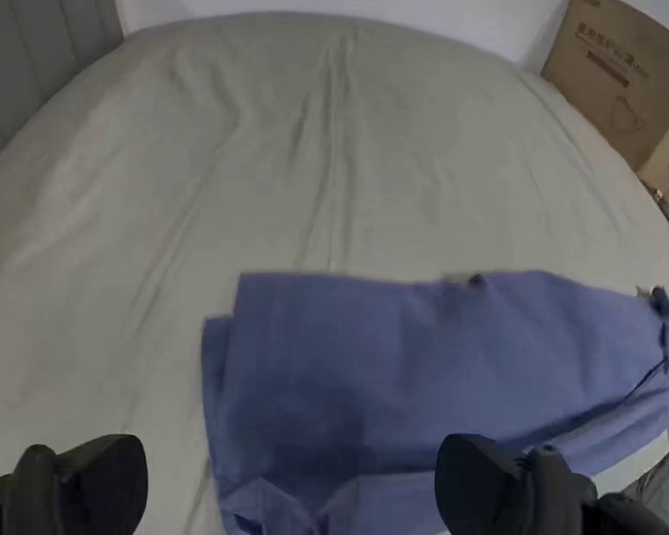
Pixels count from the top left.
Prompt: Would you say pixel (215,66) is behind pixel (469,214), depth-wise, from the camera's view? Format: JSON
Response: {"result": true}

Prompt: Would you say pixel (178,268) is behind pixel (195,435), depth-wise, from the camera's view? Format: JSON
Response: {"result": true}

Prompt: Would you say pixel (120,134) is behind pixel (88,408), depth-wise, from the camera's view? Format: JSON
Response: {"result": true}

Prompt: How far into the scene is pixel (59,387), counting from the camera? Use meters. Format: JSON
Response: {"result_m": 0.134}

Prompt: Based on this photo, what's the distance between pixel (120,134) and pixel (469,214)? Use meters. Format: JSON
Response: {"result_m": 0.386}

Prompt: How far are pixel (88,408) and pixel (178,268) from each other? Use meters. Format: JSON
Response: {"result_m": 0.115}

